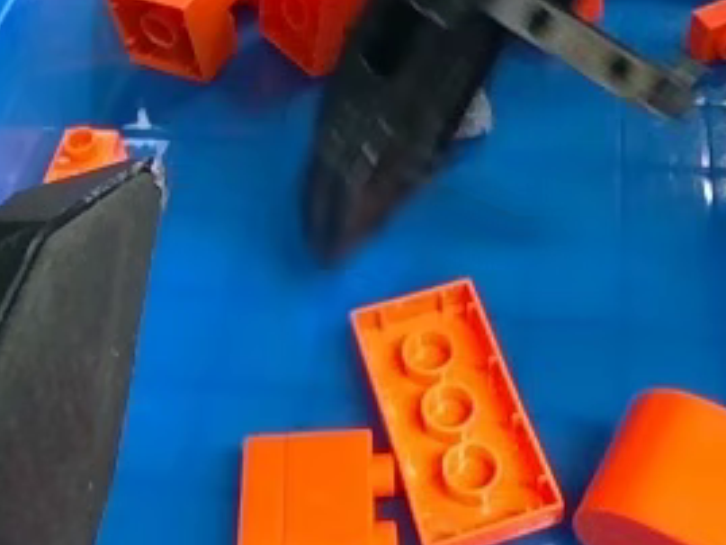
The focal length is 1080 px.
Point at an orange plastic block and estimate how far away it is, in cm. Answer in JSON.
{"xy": [476, 476], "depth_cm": 21.6}
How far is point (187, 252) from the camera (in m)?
0.270
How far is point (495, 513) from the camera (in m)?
0.212
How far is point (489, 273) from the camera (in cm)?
26.0
